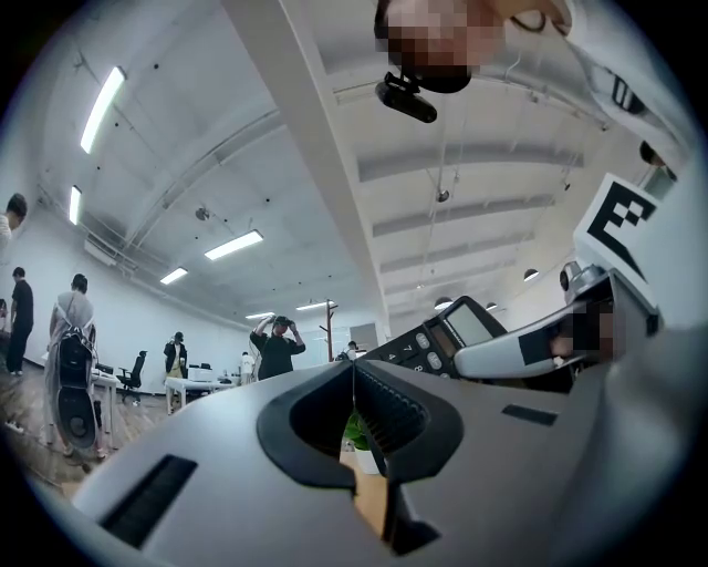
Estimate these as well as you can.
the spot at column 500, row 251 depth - 4.7 metres.
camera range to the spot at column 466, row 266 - 5.4 metres.
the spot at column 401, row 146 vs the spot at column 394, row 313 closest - The spot at column 401, row 146.
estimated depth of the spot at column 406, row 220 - 3.6 metres.
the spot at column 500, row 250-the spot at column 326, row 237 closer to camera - The spot at column 326, row 237.
